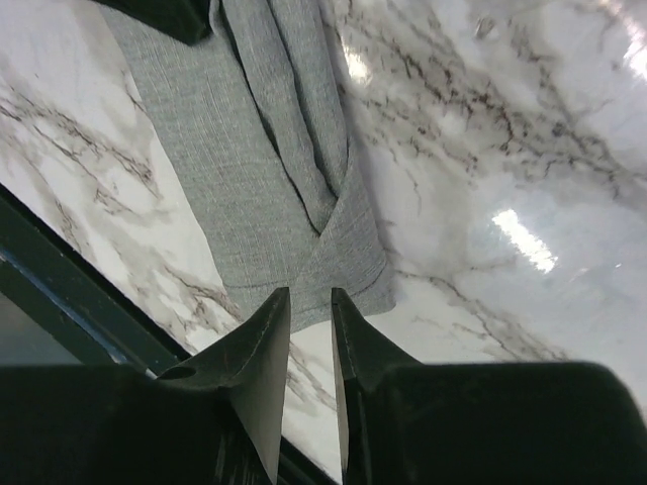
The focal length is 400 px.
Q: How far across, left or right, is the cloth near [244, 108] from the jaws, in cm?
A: It's 2.6 centimeters left.
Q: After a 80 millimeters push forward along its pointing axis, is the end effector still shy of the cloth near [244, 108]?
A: No.
